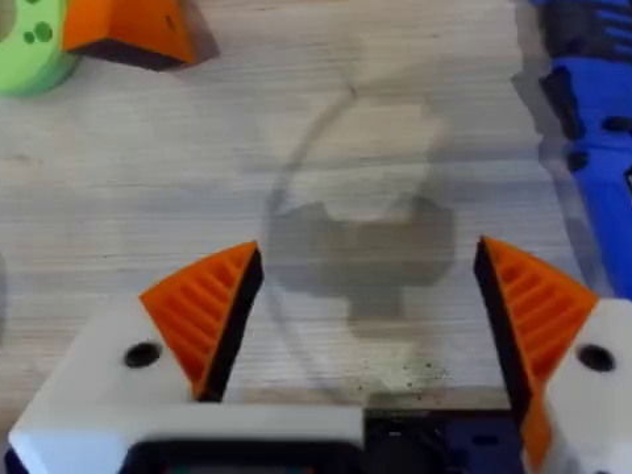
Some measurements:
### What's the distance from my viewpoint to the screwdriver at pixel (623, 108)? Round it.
I'd say 21 centimeters.

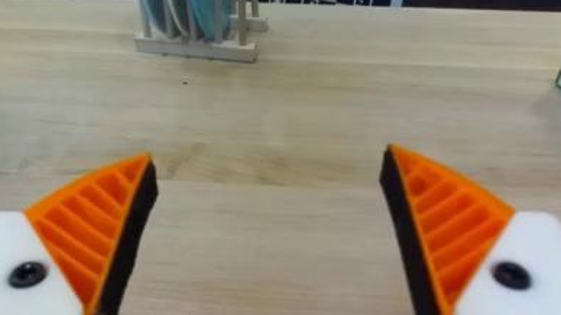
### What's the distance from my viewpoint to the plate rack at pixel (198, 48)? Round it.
I'd say 53 centimeters.

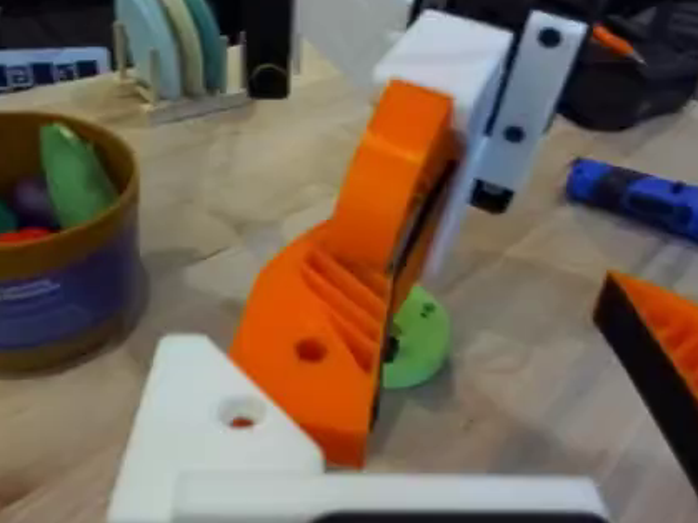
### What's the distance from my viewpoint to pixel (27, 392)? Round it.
I'd say 32 centimeters.

